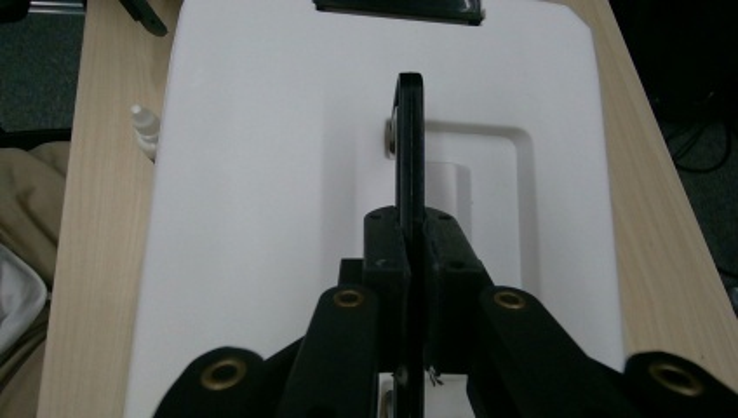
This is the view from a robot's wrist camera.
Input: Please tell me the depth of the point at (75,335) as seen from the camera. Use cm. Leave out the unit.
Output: 28.7
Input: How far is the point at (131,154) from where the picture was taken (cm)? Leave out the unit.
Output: 33.5
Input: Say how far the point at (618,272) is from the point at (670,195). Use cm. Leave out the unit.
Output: 11.9
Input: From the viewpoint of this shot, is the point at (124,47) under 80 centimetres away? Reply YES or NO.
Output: YES
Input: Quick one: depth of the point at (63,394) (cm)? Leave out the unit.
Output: 27.4
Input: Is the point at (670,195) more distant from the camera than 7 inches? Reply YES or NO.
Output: YES
